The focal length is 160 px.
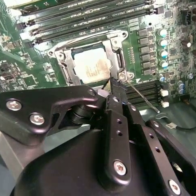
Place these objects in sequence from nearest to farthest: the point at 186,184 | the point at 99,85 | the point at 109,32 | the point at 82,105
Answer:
the point at 186,184, the point at 82,105, the point at 109,32, the point at 99,85

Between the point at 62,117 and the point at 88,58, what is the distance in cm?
12.1

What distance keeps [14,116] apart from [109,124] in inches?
1.76

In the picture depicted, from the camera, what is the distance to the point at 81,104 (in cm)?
10.5

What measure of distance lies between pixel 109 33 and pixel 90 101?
0.12 metres

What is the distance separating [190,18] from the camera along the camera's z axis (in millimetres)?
174

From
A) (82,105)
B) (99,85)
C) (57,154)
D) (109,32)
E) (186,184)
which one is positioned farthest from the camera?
(99,85)

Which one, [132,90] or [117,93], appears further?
[132,90]

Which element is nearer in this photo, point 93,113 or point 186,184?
point 186,184

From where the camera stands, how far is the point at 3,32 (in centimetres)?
19.3

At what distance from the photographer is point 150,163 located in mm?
75

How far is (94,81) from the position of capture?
219 mm

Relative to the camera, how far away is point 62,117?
98 mm

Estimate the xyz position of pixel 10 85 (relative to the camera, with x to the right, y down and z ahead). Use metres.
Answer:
(-0.123, -0.018, 0.232)

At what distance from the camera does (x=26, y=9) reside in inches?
6.36

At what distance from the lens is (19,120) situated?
65mm

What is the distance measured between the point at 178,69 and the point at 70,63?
5.72 inches

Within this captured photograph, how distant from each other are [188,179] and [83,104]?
0.07 meters

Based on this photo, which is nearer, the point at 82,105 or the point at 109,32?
the point at 82,105

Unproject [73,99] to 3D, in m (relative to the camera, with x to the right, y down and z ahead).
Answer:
(-0.014, 0.001, 0.096)

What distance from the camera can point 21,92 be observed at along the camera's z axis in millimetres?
79

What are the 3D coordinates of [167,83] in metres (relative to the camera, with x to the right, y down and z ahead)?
(0.092, -0.019, 0.212)
